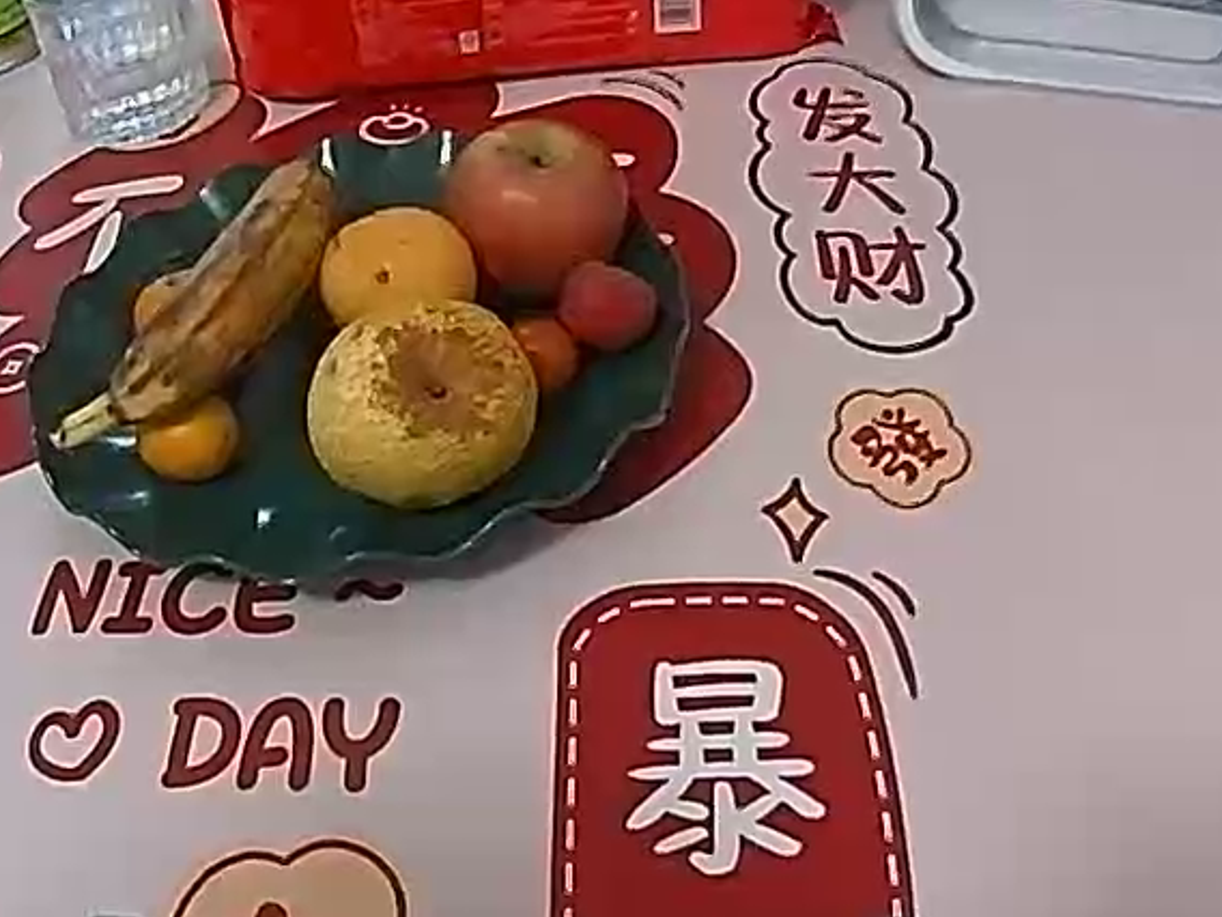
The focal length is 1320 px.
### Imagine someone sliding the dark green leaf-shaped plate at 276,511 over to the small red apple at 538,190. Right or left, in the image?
Right.

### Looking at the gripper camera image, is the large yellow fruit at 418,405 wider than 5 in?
No.

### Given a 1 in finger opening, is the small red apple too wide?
Yes.

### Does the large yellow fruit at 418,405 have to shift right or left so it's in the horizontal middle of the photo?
Right.

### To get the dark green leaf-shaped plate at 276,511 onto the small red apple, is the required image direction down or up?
Up.

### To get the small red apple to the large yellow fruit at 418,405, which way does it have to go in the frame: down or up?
Down.

